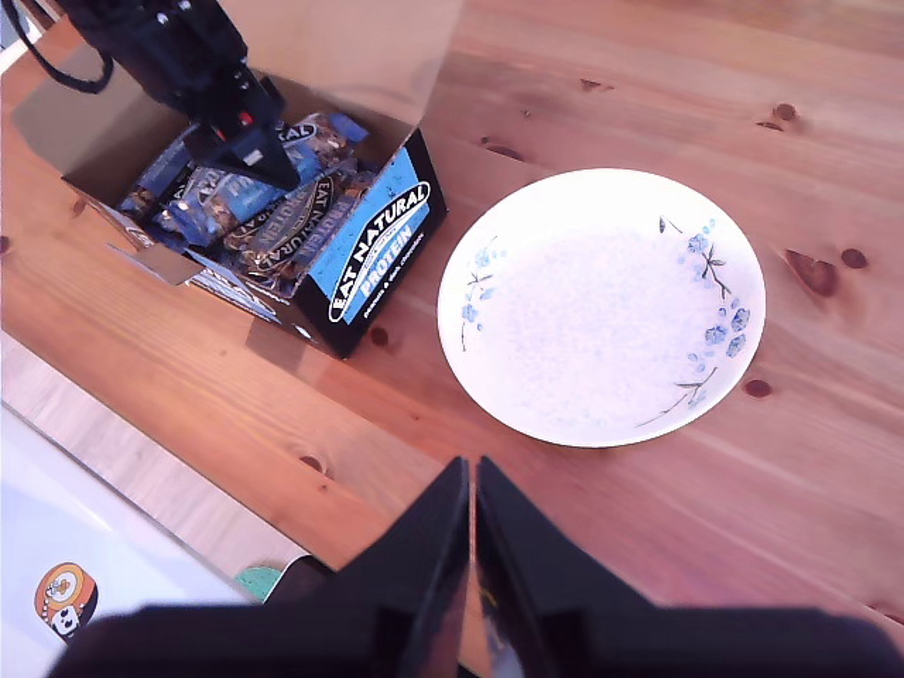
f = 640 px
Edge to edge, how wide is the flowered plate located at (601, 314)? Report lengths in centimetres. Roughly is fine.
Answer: around 19 cm
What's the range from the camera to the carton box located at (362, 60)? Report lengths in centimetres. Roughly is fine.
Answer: around 43 cm
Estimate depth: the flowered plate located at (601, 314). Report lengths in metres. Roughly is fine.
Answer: around 0.41 m
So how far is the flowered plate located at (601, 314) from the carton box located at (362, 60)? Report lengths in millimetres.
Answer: around 231 mm
